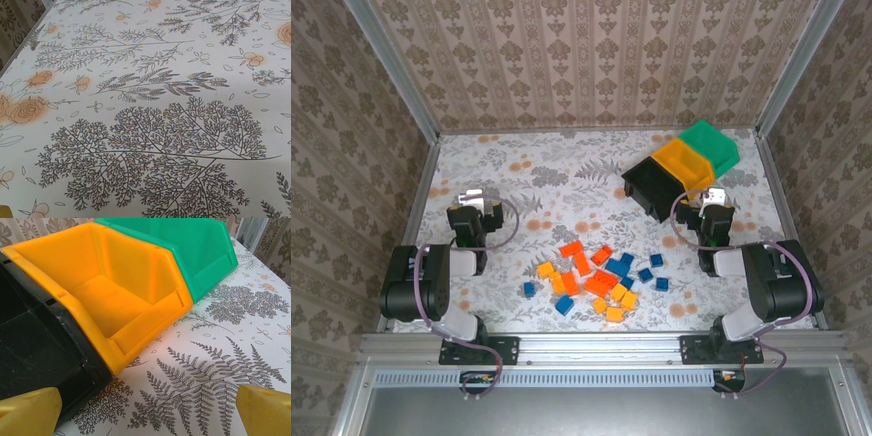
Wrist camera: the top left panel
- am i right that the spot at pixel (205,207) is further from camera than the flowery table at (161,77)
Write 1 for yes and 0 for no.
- 0
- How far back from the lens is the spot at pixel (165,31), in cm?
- 29.0 cm.
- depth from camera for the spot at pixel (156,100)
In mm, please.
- 232 mm.
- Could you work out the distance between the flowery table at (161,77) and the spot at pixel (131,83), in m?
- 0.025 m.
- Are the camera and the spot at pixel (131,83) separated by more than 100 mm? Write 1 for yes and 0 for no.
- 1
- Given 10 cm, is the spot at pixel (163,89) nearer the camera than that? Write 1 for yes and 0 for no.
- 0
